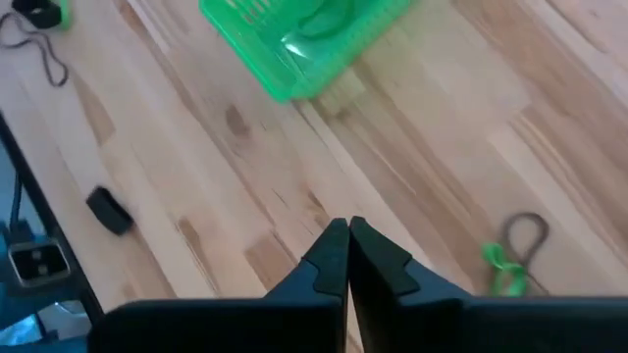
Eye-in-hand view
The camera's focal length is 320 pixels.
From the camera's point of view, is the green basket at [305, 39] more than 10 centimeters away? Yes
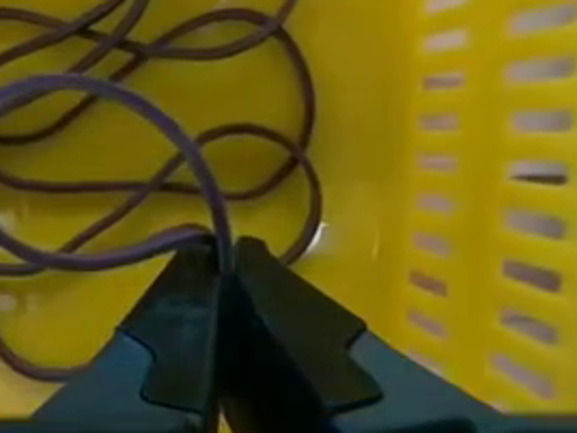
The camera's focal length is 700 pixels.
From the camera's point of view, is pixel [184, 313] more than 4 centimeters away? Yes
